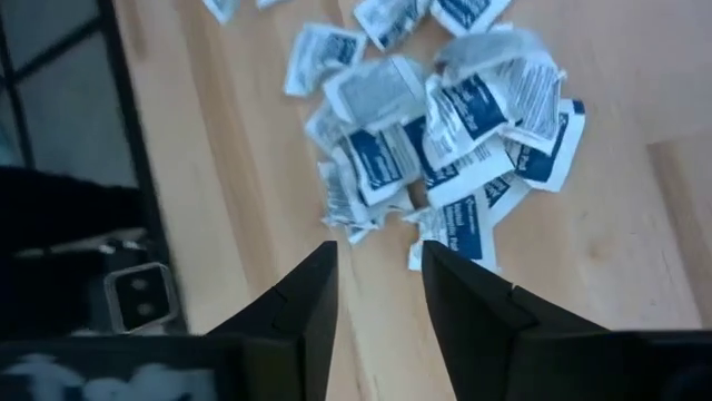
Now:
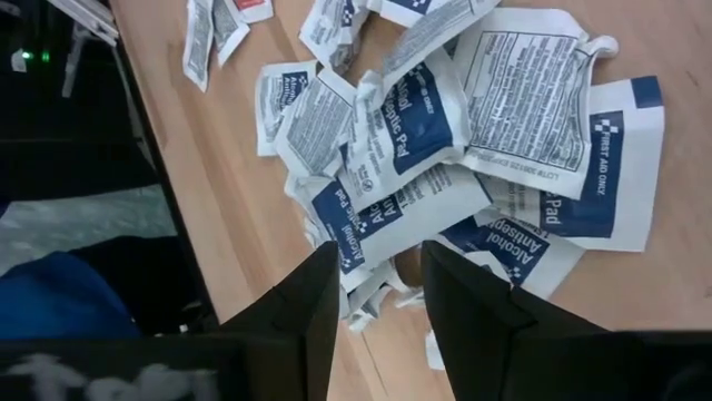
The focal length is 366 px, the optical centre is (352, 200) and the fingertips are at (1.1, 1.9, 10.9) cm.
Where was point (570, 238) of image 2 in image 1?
[526, 180]
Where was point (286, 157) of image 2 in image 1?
[335, 104]
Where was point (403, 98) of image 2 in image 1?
[465, 92]
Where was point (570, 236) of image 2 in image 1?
[526, 178]
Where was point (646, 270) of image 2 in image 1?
[557, 203]
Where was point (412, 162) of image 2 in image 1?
[480, 132]
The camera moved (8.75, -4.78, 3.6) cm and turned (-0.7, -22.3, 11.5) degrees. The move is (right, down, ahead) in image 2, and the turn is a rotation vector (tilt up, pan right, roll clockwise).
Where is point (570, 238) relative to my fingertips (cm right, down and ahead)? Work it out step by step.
In image 1: (526, 180)
Lens distortion: small
With the camera's turn undone = (526, 180) rotated by (0.7, 22.3, -11.5) degrees = (742, 104)
Disparity in x = 742 − 570 = 172 px
Pixels from centre = 742 − 352 = 390 px
Depth = (focal length × move right − pixels from centre × move ahead) / disparity = (366 × 8.75 − 390 × 3.6) / 172 = (3202.5 − 1404) / 172 = 1798.5 / 172 = 10.5 cm
Right of the camera = (x − centre x) × depth / focal length = (570 − 352) × 10.5 / 366 = 6.3 cm
Down from the camera = (y − centre y) × depth / focal length = (238 − 200) × 10.5 / 366 = 1.1 cm
From the fingertips = (right, down, depth) − fingertips = (6.3, 1.1, 10.5) − (1.1, 1.9, 10.9) = (5.2, -0.8, -0.4) cm
Is that point where the fingertips would close? no
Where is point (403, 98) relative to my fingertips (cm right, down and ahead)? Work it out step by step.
In image 1: (465, 92)
Lens distortion: small
With the camera's turn undone = (465, 92) rotated by (0.7, 22.3, -11.5) degrees = (620, 21)
Disparity in x = 620 − 403 = 217 px
Pixels from centre = 620 − 352 = 268 px
Depth = (focal length × move right − pixels from centre × move ahead) / disparity = (366 × 8.75 − 268 × 3.6) / 217 = (3202.5 − 964.8) / 217 = 2237.7 / 217 = 10.3 cm
Right of the camera = (x − centre x) × depth / focal length = (403 − 352) × 10.3 / 366 = 1.4 cm
Down from the camera = (y − centre y) × depth / focal length = (98 − 200) × 10.3 / 366 = -2.9 cm
From the fingertips = (right, down, depth) − fingertips = (1.4, -2.9, 10.3) − (1.1, 1.9, 10.9) = (0.3, -4.8, -0.6) cm
Is that point where the fingertips would close? no
